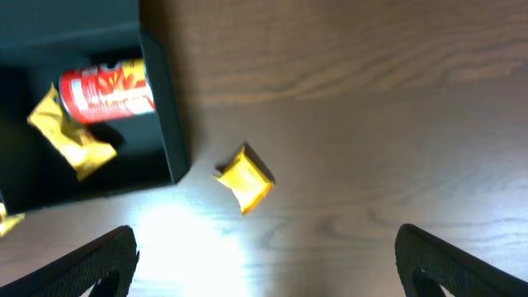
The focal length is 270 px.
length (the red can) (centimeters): 9.8
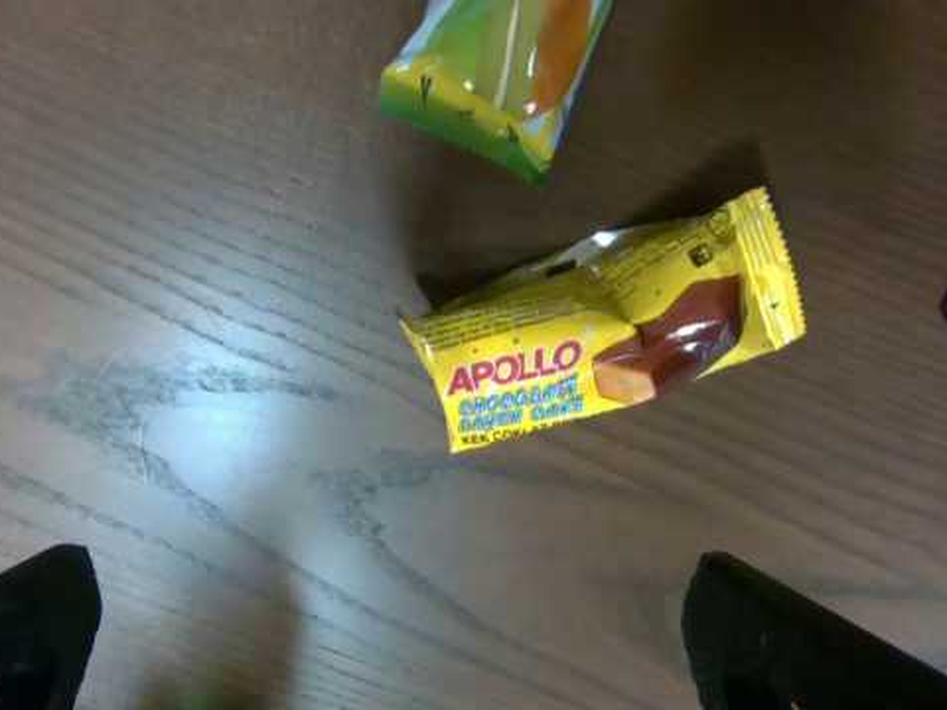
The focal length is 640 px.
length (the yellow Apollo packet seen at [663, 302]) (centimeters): 10.5
